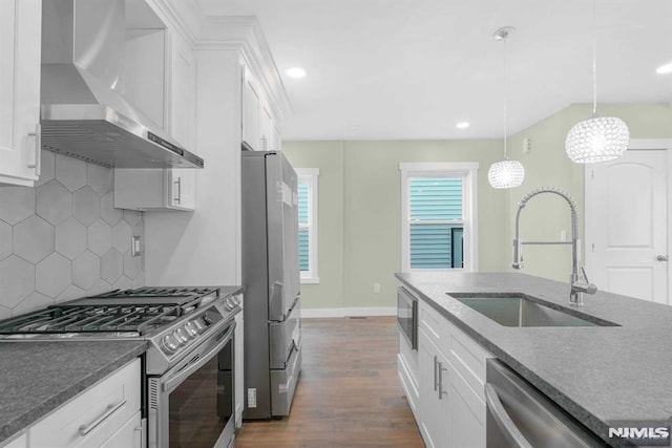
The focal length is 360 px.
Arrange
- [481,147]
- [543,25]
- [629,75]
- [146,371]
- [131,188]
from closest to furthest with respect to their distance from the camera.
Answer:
[146,371]
[131,188]
[543,25]
[629,75]
[481,147]

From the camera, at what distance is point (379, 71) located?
3090mm

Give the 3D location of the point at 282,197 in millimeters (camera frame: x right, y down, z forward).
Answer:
(-349, -173, 2359)

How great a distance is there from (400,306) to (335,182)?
9.53ft

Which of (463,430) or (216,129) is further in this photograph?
(216,129)

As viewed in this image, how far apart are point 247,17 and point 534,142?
12.6ft

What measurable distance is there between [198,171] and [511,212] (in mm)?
4498

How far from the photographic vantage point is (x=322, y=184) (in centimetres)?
522

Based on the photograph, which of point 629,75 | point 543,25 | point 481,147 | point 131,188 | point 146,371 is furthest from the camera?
point 481,147

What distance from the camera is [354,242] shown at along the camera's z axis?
5.27 meters

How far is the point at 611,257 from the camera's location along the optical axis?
3.87 meters

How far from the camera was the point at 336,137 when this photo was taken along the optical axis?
16.9 ft

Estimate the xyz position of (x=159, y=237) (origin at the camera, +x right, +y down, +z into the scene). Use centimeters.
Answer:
(-113, 9, 229)

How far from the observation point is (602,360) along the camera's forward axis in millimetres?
872

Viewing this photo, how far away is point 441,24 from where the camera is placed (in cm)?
241

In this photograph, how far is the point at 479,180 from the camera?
17.5ft

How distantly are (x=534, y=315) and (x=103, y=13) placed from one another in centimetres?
244

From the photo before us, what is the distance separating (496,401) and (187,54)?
2.40 metres

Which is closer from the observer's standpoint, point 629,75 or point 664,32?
point 664,32

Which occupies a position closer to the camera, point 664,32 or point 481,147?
point 664,32

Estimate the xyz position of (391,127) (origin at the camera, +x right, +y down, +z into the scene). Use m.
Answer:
(0.73, -1.27, 4.71)

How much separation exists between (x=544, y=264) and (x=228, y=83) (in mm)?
3990

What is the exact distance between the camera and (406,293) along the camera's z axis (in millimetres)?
2395
